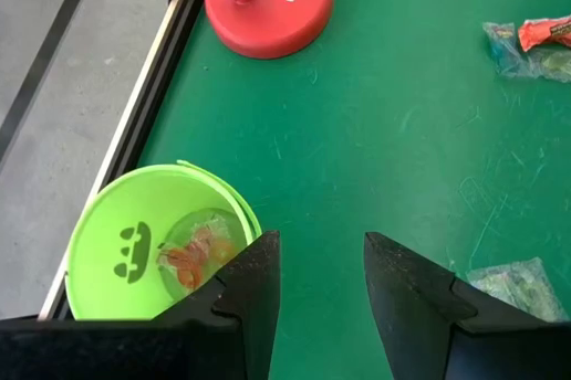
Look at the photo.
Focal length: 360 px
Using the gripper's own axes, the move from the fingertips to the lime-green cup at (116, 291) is one hundred sixty-two millimetres left, one hundred thirty-eight millimetres down and one hundred sixty-two millimetres forward.
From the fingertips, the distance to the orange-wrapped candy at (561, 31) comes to three hundred ninety-eight millimetres.
